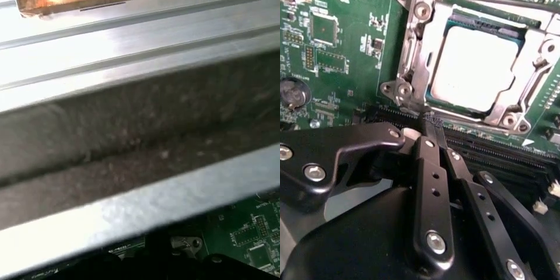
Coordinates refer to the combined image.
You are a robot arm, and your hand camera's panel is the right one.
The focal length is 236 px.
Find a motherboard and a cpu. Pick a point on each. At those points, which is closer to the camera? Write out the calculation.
Motherboard: at (339, 66), depth ≈ 15.5 cm
Cpu: at (475, 67), depth ≈ 13.2 cm
Compare the depths: 13.2 < 15.5
Closer: cpu
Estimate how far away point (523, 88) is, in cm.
13.6
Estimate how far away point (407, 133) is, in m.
0.128
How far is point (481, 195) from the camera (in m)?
0.095
